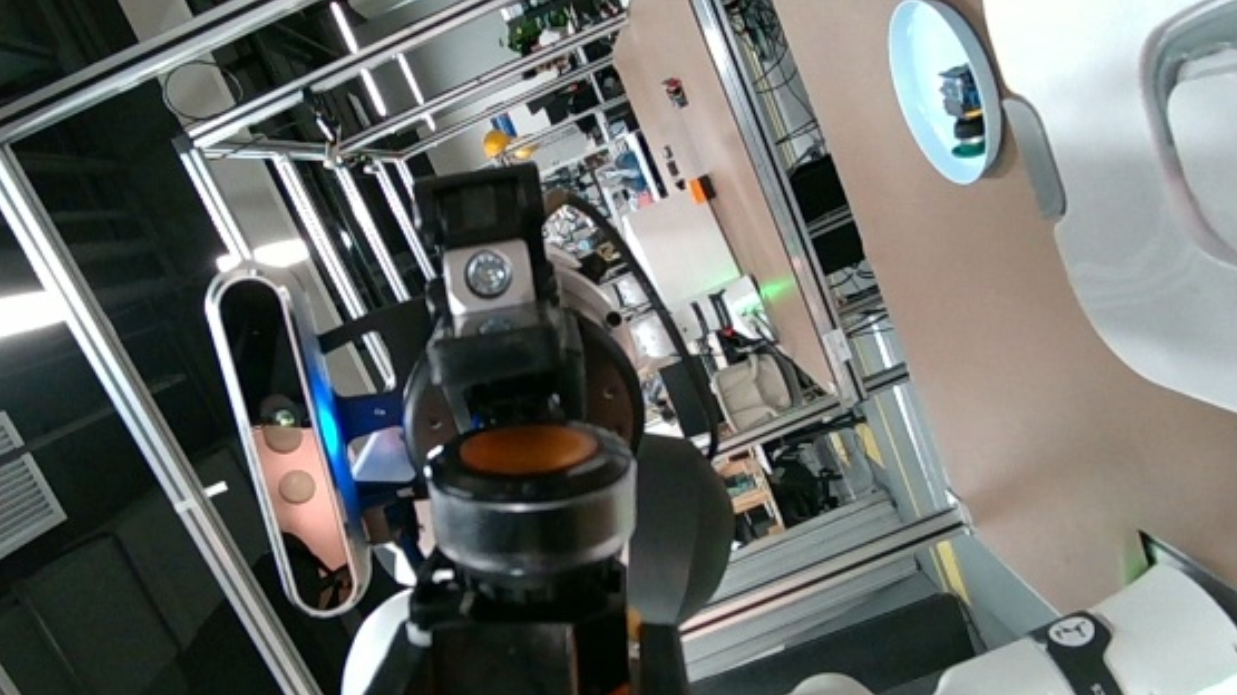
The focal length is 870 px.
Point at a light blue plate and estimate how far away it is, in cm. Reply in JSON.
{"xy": [930, 38], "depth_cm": 79.8}
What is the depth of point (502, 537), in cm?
14.0
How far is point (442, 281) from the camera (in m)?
0.21
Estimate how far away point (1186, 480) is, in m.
0.70
